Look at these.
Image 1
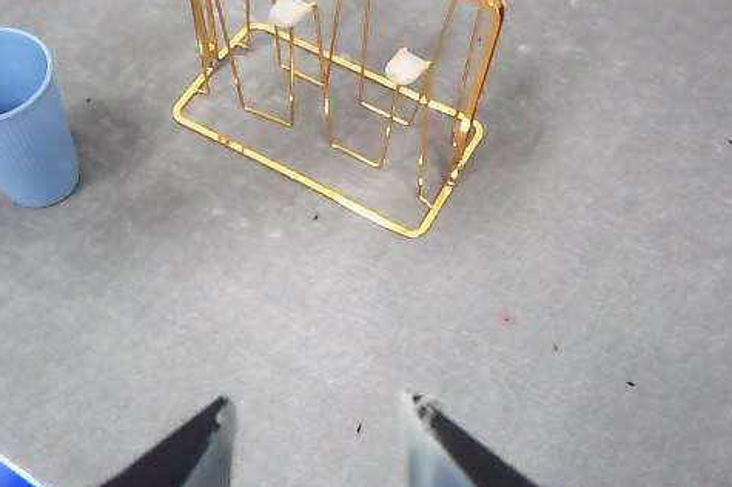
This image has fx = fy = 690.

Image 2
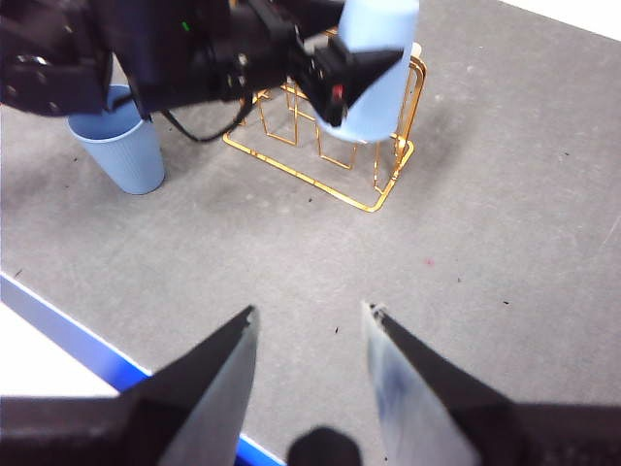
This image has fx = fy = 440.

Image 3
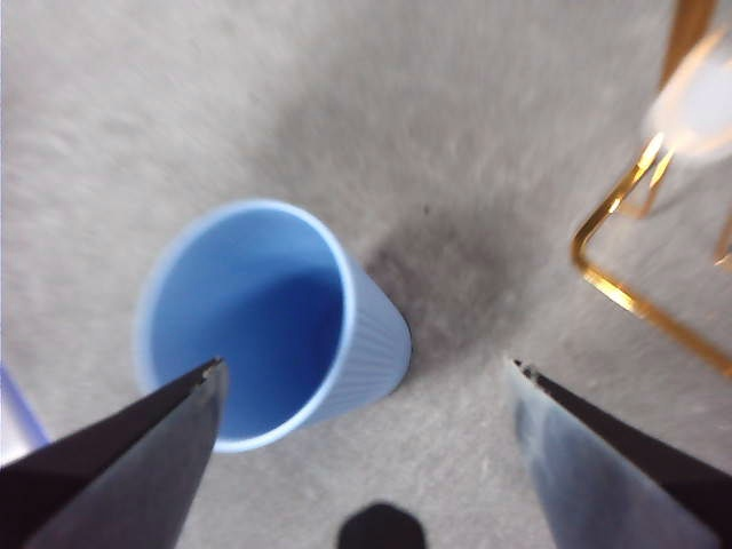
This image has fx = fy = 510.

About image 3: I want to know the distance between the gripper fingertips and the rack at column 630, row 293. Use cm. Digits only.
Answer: 14.4
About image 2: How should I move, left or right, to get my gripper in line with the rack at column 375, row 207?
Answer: right
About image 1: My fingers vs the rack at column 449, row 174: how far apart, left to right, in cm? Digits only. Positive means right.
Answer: 9.3
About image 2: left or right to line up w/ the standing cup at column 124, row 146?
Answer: left
